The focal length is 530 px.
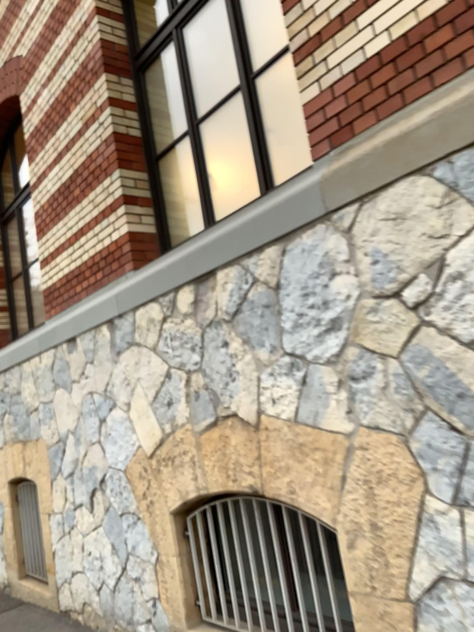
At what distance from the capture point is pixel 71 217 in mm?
4551

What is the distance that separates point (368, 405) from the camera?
2164 mm

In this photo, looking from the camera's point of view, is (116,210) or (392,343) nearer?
(392,343)

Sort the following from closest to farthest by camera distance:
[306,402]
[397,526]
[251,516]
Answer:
[397,526], [306,402], [251,516]

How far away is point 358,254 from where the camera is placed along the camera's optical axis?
7.18 feet

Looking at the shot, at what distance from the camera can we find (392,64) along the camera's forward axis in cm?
216

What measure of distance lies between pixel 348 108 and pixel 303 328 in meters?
0.99

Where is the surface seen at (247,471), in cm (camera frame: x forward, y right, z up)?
(273, 6, -84)

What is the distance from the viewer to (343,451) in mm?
2260

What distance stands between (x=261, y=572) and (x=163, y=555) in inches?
31.6

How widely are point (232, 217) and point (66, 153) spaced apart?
240cm

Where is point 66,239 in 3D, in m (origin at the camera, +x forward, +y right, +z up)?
(4.63, -1.48, 0.61)

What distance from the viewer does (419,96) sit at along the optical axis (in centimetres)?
207

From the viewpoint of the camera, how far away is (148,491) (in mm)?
3430

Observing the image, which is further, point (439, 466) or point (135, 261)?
point (135, 261)

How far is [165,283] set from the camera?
3.29 m

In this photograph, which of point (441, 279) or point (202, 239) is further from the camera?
point (202, 239)

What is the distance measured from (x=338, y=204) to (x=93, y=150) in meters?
2.67

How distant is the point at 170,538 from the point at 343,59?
283 centimetres

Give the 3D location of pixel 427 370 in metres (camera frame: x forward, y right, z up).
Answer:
(1.96, 0.71, -0.23)

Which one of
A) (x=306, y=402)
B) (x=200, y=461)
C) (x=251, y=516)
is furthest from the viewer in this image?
(x=200, y=461)

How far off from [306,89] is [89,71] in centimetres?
253

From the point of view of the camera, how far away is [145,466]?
11.4 ft
